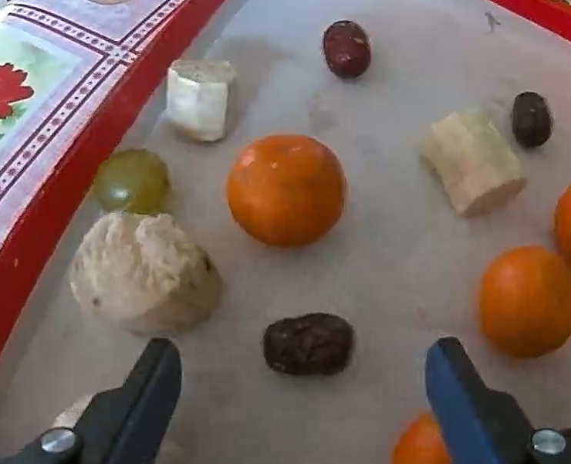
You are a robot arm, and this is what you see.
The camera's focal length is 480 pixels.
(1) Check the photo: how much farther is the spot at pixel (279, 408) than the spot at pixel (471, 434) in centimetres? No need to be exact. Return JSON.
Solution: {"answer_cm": 5}
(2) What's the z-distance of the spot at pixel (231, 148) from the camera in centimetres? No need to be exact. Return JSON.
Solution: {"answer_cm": 17}
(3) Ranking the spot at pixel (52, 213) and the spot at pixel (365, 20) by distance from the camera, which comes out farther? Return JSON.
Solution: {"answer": "spot at pixel (365, 20)"}
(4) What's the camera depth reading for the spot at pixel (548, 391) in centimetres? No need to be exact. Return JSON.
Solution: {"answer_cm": 14}
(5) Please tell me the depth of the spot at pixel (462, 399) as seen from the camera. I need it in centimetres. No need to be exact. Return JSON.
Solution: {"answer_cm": 9}
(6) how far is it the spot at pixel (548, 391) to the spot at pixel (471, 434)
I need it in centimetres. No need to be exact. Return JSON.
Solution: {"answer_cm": 8}
